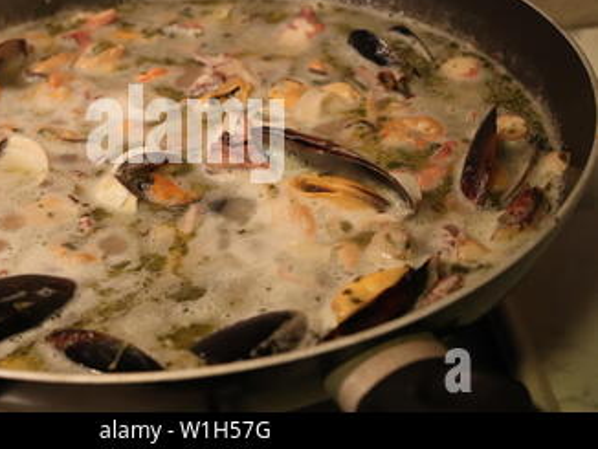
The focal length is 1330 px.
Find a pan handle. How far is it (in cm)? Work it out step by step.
Position in the image: (422, 382)
Endpoints: (331, 374), (529, 394)
Size in pixels = sqrt((529 - 331)^2 + (394 - 374)^2) = 199 px
Actual size ≈ 6.0 cm
Distance from the camera = focal length * actual size / size in pixels = 1330 * 6.0 / 199 = 40.1 cm
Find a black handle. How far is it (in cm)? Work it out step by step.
Position in the image: (437, 394)
Endpoints: (369, 391), (529, 394)
Size in pixels = sqrt((529 - 369)^2 + (394 - 391)^2) = 160 px
Actual size ≈ 4.8 cm
Distance from the camera = focal length * actual size / size in pixels = 1330 * 4.8 / 160 = 39.9 cm
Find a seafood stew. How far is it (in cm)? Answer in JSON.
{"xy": [171, 239], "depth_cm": 50.9}
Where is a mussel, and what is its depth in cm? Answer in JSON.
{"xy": [0, 305], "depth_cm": 47.3}
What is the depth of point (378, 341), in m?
0.405
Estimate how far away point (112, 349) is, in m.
0.451
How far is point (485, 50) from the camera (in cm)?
60.1
